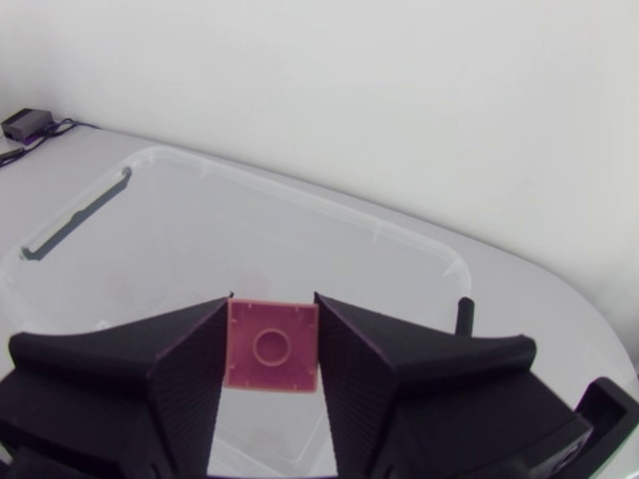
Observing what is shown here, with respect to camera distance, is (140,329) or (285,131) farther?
(285,131)

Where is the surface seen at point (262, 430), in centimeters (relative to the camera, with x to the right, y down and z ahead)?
(-4.7, 18.4, 24.5)

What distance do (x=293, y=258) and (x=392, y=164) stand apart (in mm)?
291

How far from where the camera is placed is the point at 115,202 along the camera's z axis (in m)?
0.213

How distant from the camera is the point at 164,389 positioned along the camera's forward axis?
0.139ft

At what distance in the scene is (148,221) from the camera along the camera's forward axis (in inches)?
10.04

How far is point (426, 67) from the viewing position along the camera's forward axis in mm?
344

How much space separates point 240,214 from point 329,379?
0.178 m

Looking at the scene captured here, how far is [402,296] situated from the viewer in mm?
225

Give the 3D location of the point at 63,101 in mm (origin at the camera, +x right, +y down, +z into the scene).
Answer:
(-723, -396, 568)

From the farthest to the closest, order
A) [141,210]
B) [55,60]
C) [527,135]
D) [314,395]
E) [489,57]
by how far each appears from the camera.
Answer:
1. [55,60]
2. [527,135]
3. [489,57]
4. [314,395]
5. [141,210]

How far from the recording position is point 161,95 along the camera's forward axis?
48.8 cm

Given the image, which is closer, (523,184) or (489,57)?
(489,57)

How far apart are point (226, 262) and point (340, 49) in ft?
1.057

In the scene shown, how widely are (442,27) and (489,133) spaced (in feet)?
0.537

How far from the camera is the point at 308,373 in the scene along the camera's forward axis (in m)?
0.096

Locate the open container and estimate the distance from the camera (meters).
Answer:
(261, 186), 0.219 meters

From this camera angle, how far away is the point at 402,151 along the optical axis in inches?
17.40
